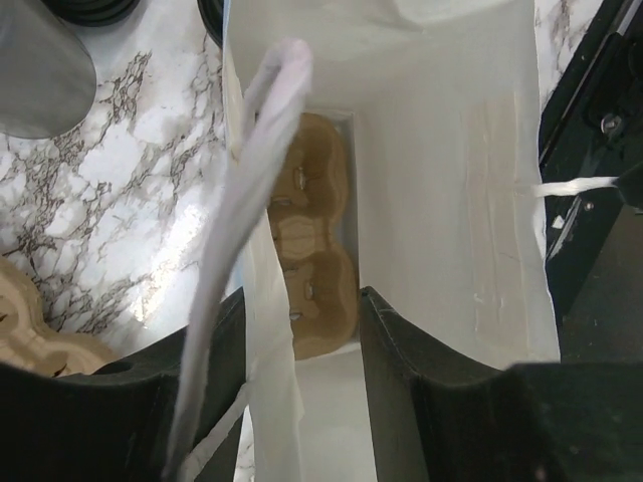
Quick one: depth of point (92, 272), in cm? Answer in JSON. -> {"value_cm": 36}
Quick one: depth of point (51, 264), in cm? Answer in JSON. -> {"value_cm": 35}
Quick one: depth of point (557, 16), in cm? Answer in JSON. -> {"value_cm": 44}
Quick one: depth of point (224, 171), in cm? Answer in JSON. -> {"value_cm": 37}
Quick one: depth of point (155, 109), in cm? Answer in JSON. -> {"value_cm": 36}
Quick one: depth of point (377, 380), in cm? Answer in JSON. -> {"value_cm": 11}
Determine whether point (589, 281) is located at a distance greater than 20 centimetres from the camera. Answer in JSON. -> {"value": true}
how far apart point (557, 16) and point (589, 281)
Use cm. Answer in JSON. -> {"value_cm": 31}
